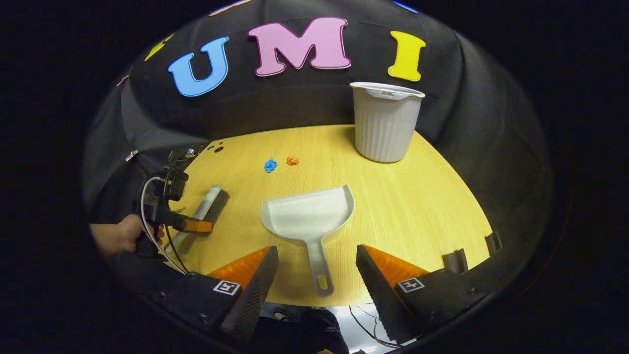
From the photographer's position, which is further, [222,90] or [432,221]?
[222,90]

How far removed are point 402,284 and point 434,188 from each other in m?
0.408

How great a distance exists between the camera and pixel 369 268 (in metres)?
0.102

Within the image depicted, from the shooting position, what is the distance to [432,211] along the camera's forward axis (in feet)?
0.993

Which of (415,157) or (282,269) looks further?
(415,157)

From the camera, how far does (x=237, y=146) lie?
65.5 cm

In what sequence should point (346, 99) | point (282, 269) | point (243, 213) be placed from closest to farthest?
point (282, 269) → point (243, 213) → point (346, 99)

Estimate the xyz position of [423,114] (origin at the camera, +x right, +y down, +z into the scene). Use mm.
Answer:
(507, -353, 548)

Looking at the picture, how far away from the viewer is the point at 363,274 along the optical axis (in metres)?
0.111

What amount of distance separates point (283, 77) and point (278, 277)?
0.714 metres

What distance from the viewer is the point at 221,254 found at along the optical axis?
0.894 ft

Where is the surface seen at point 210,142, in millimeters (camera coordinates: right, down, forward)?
(-615, -252, 742)

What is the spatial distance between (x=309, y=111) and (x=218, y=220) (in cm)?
59.3

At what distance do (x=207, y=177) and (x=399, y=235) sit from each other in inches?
25.27

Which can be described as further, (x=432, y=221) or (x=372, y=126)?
(x=372, y=126)

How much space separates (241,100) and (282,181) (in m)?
0.477

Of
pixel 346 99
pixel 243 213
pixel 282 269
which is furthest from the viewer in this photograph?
pixel 346 99

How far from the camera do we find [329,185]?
42.0cm

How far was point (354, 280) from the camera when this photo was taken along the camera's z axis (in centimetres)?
22.2

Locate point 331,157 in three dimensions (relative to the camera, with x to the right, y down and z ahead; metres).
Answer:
(0.056, -0.089, 0.522)

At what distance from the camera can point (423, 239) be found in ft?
0.832

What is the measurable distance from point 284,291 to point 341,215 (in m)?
0.219

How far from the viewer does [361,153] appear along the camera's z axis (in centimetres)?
50.4
